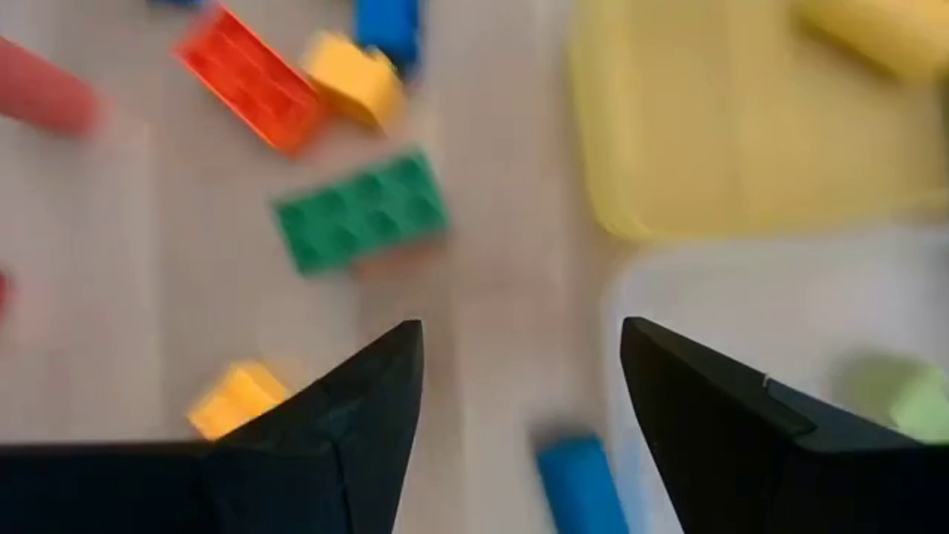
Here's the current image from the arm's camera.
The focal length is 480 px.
Q1. With the gripper camera view in mind, would the green brick near [377, 212] be wider than 1.4 centimetres?
A1. Yes

Q2. Express, in the camera's frame, the shift needed to bring the small yellow brick near [353, 74] to the location of the green brick near [377, 212]: left/right, up/down, forward/back. Round it.
A2. Right 1 centimetre / down 6 centimetres / back 1 centimetre

